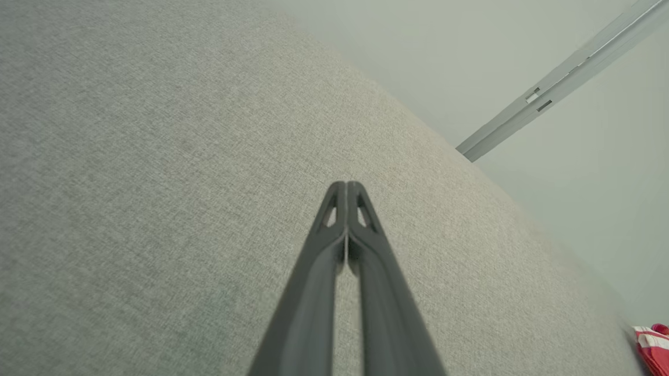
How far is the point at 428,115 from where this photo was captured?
74.5 cm

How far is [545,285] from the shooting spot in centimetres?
33.8

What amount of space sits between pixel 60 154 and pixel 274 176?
117mm

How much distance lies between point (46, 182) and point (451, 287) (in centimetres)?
27.6

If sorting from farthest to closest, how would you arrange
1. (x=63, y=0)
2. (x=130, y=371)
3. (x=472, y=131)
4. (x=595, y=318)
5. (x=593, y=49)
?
(x=472, y=131)
(x=593, y=49)
(x=595, y=318)
(x=63, y=0)
(x=130, y=371)

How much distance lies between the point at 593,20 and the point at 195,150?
778 mm

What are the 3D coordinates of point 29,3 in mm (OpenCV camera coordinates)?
(-213, -128, 175)

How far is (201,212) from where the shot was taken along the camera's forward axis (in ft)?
0.53

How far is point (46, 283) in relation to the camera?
114 millimetres

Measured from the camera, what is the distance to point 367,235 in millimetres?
80

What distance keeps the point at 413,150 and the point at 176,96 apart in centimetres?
25.7

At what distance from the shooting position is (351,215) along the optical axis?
8.6 cm

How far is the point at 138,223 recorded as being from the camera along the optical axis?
142mm

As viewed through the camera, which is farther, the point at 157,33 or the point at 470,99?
the point at 470,99

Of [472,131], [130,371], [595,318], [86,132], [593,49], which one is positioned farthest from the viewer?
[472,131]

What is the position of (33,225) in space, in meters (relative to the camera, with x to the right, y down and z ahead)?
(-0.135, 0.017, 0.120)

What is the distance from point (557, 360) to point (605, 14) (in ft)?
2.17

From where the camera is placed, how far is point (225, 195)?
175mm

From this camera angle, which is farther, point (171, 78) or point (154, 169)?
point (171, 78)

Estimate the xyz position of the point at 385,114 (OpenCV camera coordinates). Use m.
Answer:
(0.067, -0.097, 0.365)

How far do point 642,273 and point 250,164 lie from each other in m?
1.27

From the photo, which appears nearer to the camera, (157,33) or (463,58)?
(157,33)

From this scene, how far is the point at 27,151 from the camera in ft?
0.43
